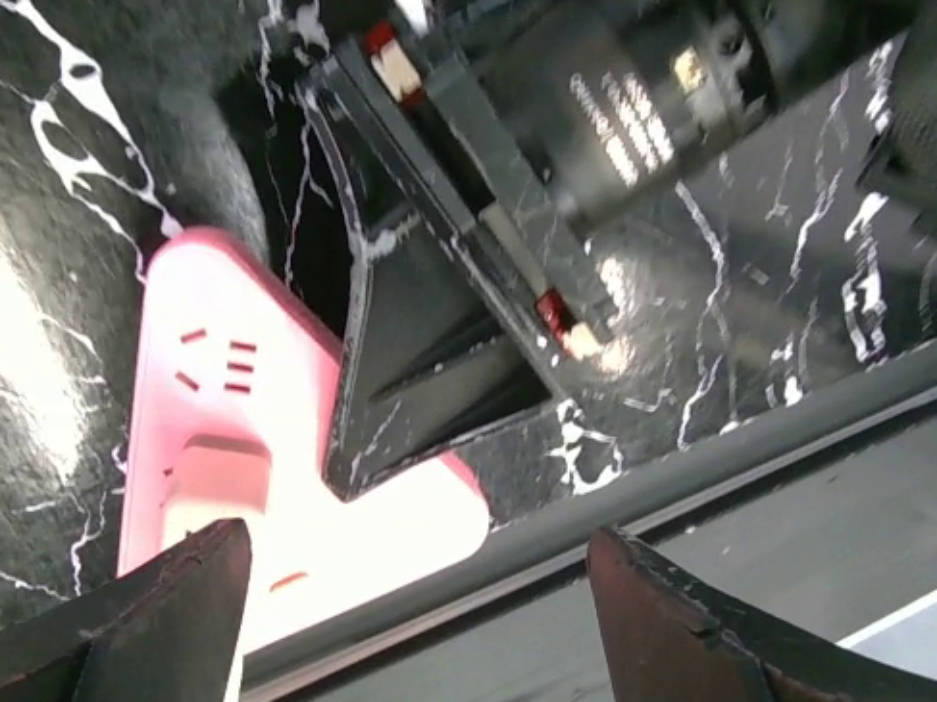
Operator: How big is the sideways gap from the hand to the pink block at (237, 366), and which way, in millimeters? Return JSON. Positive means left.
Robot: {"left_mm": 55}
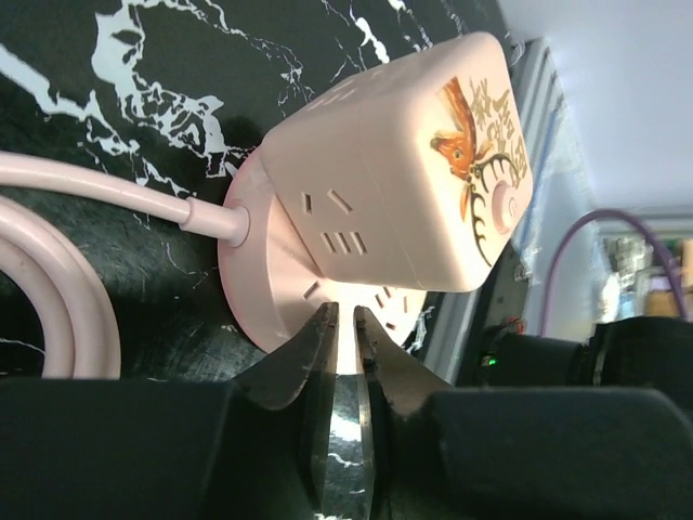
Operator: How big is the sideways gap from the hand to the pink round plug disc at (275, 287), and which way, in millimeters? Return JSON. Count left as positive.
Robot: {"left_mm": 21}
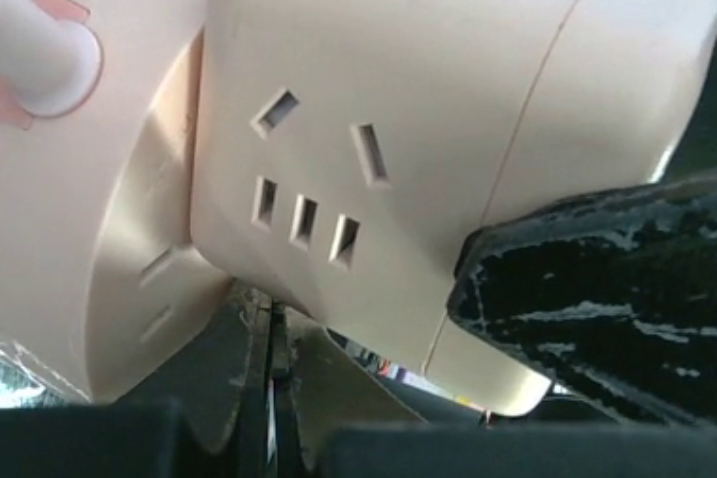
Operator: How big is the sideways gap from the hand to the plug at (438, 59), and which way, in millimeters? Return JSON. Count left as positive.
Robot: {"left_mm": -20}
